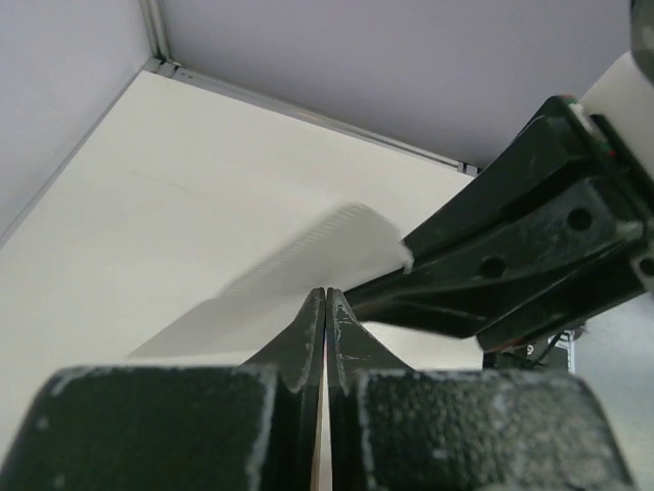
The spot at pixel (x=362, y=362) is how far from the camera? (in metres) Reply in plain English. Approximately 0.081 m.
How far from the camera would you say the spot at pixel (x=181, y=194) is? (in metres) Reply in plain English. It's about 0.639 m away.
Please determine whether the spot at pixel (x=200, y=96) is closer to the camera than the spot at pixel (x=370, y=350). no
